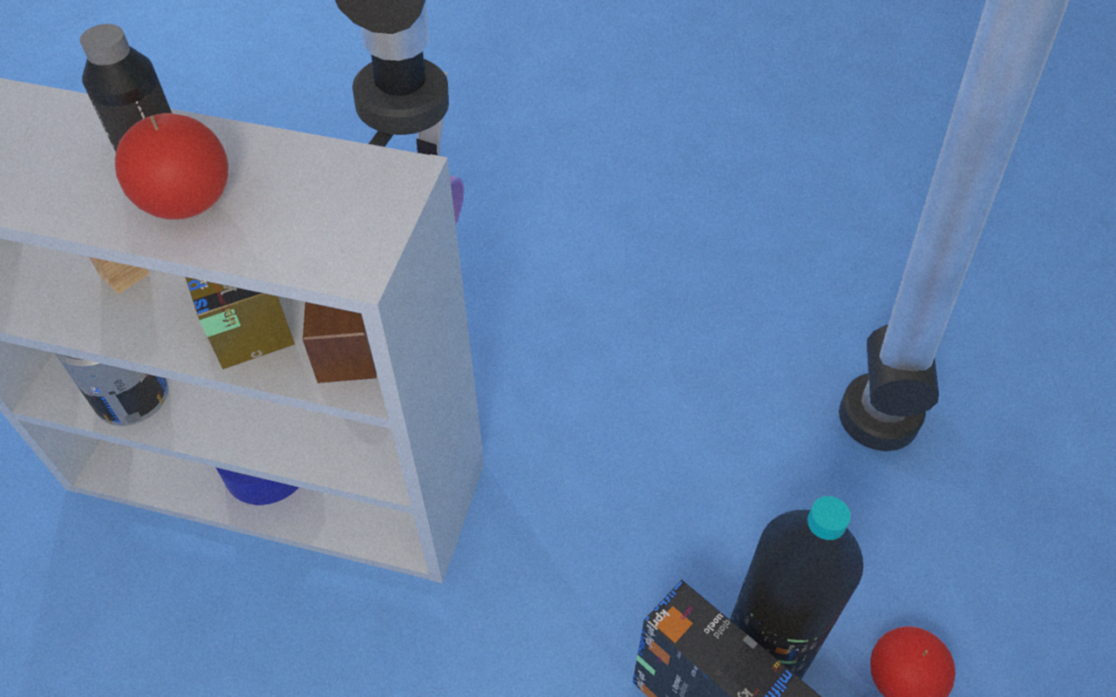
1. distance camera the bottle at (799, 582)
~0.799 metres
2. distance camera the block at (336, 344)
~0.788 metres
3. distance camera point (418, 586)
~1.060 metres
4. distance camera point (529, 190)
~1.421 metres
